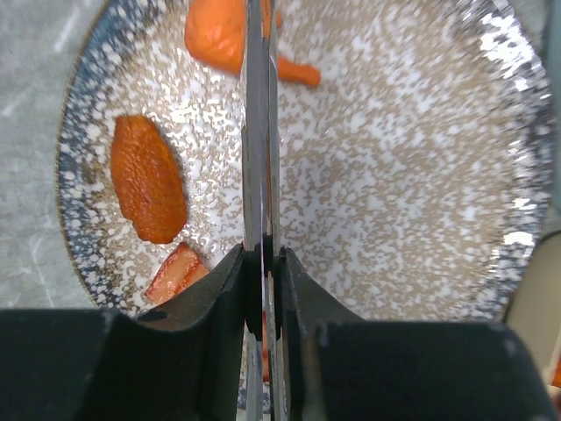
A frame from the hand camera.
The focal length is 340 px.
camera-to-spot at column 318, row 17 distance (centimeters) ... 18.4
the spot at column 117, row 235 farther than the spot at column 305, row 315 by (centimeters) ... 10.6
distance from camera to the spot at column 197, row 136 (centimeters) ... 18.5
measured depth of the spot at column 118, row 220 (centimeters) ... 18.3
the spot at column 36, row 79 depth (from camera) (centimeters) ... 17.9
